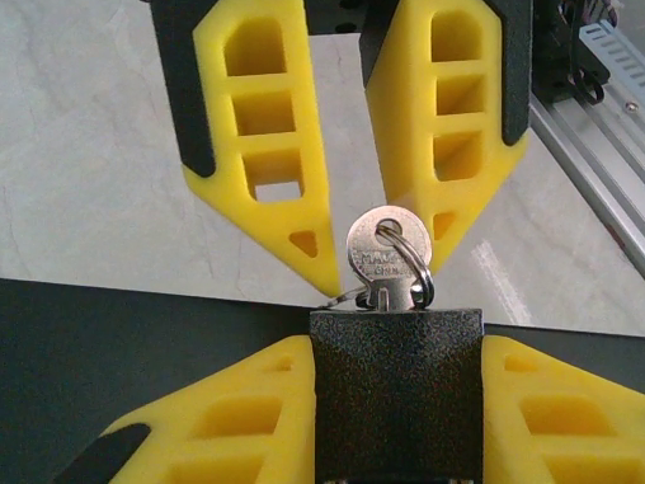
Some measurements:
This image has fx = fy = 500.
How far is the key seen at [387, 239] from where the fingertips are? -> approx. 2.4 cm
